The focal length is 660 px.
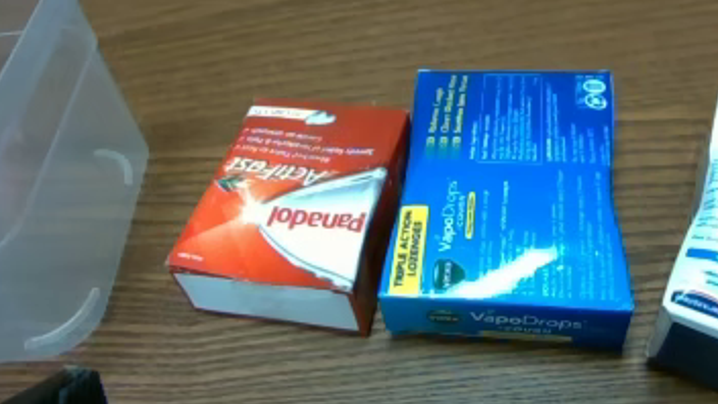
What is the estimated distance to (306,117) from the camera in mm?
273

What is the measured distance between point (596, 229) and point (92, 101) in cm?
19.3

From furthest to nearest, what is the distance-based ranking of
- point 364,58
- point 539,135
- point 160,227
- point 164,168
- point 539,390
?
1. point 364,58
2. point 164,168
3. point 160,227
4. point 539,135
5. point 539,390

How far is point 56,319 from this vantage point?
9.63 inches

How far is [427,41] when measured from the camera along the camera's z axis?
0.338 m

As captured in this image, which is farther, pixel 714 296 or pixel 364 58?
pixel 364 58

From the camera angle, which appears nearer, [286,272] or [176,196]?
[286,272]

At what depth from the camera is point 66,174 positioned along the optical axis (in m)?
0.243

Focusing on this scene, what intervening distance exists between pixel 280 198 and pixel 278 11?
0.168 m

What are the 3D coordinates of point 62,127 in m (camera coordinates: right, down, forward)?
(-0.103, -0.026, 0.237)

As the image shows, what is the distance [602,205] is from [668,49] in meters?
0.130

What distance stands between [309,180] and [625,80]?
6.22 inches

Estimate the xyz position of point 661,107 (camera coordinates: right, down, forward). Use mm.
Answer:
(136, -42, 284)

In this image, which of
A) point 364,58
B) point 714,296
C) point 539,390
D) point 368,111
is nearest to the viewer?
point 714,296

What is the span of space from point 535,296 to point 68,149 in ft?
0.558

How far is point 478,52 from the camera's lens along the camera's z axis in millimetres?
327

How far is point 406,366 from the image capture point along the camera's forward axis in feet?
0.763

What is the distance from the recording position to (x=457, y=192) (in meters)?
0.234

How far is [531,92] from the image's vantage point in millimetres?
260

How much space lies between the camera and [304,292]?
0.228 meters

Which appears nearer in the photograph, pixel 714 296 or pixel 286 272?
pixel 714 296

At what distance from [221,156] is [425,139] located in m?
0.107

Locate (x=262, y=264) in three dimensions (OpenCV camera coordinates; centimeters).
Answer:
(-3.3, 2.1, 23.2)
